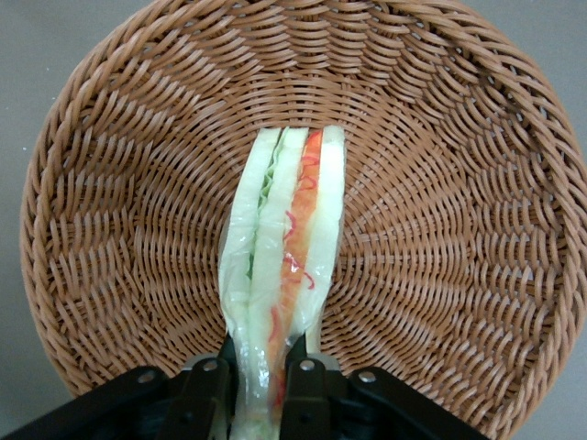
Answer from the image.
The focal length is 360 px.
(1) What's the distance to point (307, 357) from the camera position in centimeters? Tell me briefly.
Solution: Somewhere near 12.6 centimetres.
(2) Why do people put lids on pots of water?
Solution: A lid keeps heat in, so the water boils faster.
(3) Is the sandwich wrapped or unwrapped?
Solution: The sandwich is wrapped in clear plastic.
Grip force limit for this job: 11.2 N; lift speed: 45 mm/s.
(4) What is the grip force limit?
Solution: The grip force limit is 11.2 N.
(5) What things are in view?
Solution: Wrapped sandwich, wicker basket, black gripper
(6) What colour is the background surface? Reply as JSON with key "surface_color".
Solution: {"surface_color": "grey"}
